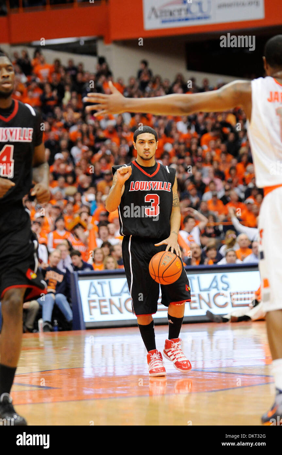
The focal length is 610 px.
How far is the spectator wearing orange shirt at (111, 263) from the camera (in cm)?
1198.4
